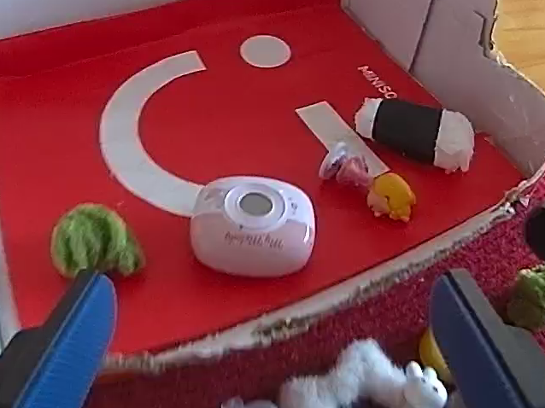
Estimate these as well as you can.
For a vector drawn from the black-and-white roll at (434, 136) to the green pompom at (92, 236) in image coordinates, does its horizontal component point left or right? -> Left
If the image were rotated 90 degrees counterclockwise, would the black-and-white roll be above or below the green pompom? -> Above
